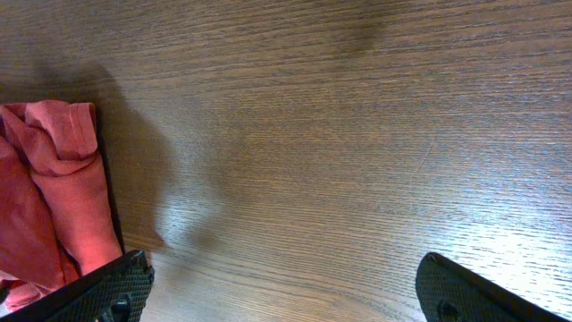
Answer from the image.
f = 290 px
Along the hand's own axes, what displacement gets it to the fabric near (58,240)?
Left by 21.0 cm, down by 10.7 cm and forward by 13.8 cm.
